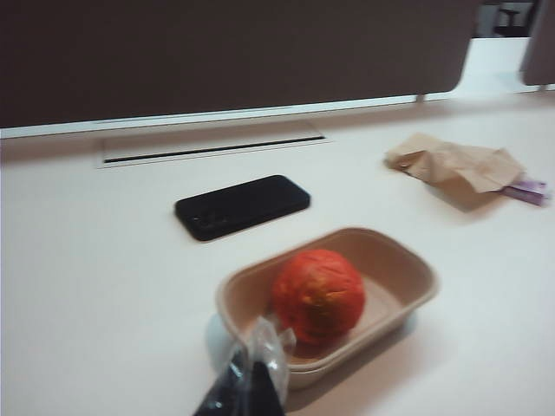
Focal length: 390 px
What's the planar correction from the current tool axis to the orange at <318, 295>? Right by 3.3 cm; down by 11.9 cm.
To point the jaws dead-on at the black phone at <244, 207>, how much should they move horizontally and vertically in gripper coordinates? Left by 4.5 cm; down by 15.5 cm.
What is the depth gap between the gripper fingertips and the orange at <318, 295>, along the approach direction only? 16.0 cm.
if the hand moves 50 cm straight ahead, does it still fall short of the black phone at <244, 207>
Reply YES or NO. NO.
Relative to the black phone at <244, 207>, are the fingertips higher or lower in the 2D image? Lower.
